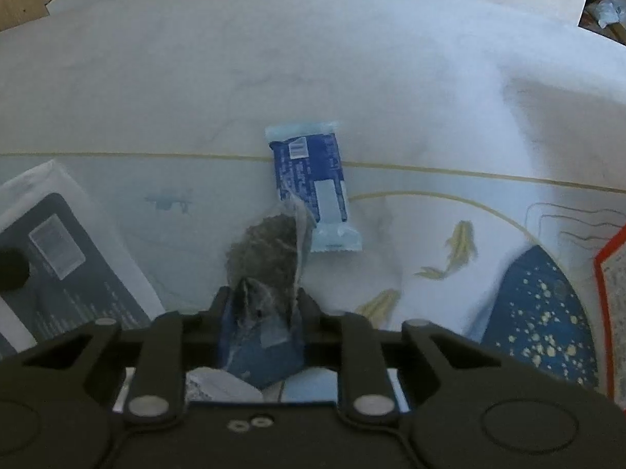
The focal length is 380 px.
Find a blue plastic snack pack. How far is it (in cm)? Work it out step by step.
Location: (307, 151)
Edges: (280, 196), (344, 182)
Apparent size = sqrt((344 - 280)^2 + (196 - 182)^2) = 66 px
Physical size: about 3.7 cm
Distance from the camera = focal length * physical size / apparent size = 380 * 3.7 / 66 = 21.3 cm
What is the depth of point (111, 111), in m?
0.29
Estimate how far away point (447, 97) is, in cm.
26.0
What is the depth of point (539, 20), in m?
0.32
